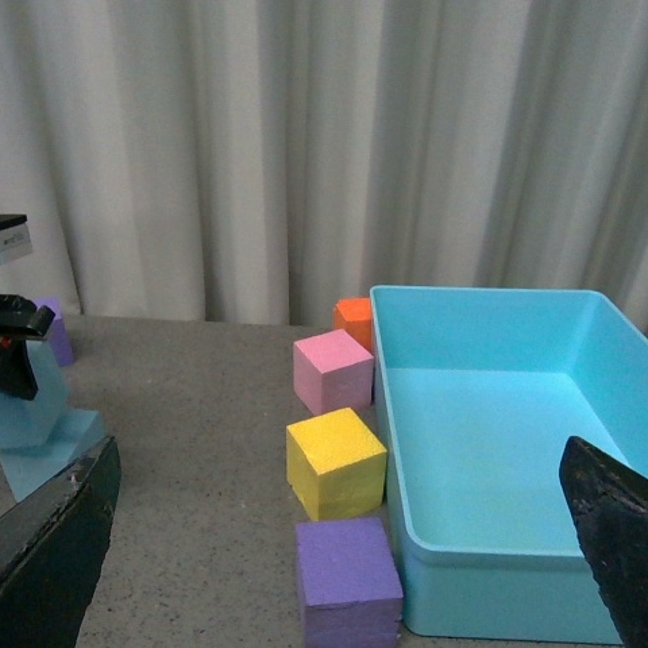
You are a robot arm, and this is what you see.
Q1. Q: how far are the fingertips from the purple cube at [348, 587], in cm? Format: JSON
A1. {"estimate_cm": 24.8}

